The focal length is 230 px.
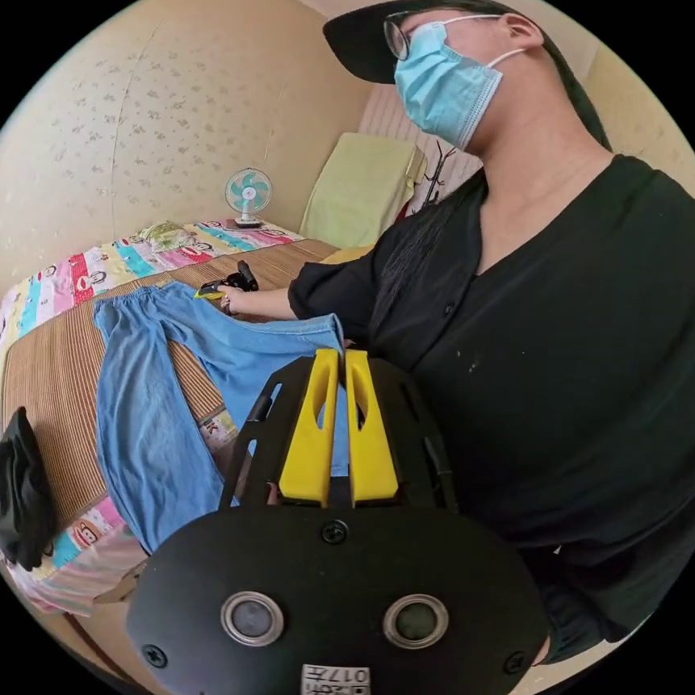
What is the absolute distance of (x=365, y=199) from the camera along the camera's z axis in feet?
7.13

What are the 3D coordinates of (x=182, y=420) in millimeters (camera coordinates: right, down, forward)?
(-344, 149, 389)

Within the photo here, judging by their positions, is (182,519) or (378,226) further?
(378,226)

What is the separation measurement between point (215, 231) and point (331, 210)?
141.1 centimetres

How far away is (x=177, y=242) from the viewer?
1100 millimetres

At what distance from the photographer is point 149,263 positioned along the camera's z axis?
0.87 metres

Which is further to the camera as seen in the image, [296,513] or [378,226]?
[378,226]

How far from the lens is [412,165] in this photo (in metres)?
1.93

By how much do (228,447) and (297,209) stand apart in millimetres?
2672

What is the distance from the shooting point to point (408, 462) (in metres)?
0.07

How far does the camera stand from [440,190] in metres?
2.10

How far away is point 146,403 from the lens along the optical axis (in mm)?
379

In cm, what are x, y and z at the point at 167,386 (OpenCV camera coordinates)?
(-41.9, 8.6, 43.0)

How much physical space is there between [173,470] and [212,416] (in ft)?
0.47

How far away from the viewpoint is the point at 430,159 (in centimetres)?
205.2

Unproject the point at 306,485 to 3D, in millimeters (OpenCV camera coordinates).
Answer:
(-12, 41, 61)

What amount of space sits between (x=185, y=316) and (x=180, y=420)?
15.17 inches

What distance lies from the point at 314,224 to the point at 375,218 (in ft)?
2.49

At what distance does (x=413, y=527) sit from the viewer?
0.04 m

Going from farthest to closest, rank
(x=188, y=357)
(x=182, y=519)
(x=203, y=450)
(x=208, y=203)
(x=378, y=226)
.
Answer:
1. (x=378, y=226)
2. (x=208, y=203)
3. (x=188, y=357)
4. (x=203, y=450)
5. (x=182, y=519)

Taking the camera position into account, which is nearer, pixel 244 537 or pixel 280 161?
pixel 244 537

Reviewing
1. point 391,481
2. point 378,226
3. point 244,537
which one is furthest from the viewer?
point 378,226

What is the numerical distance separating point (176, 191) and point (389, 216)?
6.684 ft
